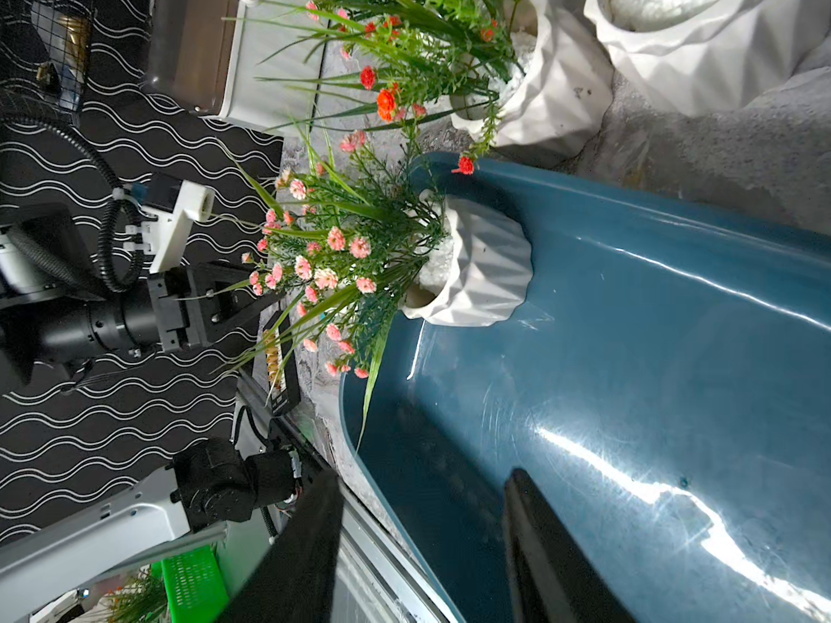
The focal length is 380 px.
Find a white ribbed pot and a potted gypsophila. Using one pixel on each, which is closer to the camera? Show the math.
White ribbed pot: at (483, 292), depth ~ 26.1 cm
Potted gypsophila: at (446, 28), depth ~ 18.5 cm
Comparison: 18.5 < 26.1
Closer: potted gypsophila
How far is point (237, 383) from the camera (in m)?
0.738
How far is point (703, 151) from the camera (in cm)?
21.6
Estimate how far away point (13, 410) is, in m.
0.552
